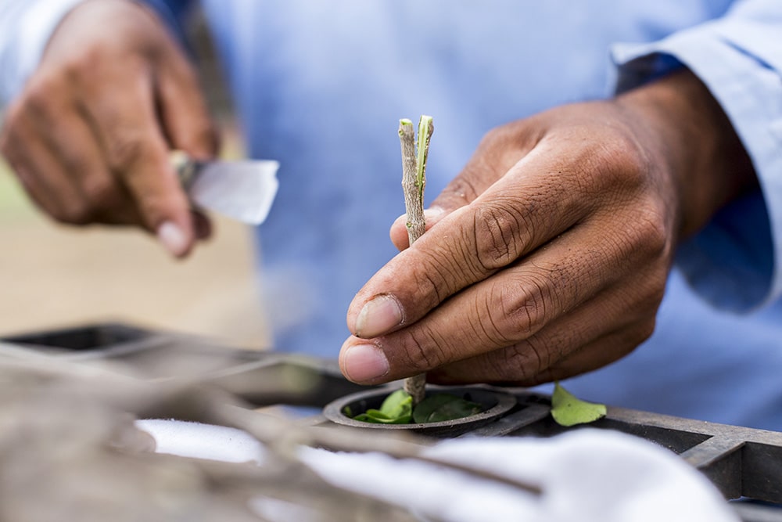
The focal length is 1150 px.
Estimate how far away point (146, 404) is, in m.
0.257
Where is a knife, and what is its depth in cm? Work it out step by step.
Pixel: (229, 185)
Opposite edges: (171, 163), (274, 196)
Size in pixels = √((274 - 171)² + (196 - 163)²) = 108 px
Real size ≈ 4.7 cm
Depth = focal length × real size / size in pixels = 1150 × 4.7 / 108 = 50.0 cm
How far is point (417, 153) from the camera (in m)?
0.344
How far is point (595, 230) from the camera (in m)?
0.363
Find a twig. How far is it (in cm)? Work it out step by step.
Pixel: (415, 207)
Opposite edges: (415, 402), (422, 116)
Size in pixels = √((422 - 415)² + (402 - 116)²) = 286 px
Real size ≈ 8.6 cm
Depth = focal length × real size / size in pixels = 1150 × 8.6 / 286 = 34.6 cm
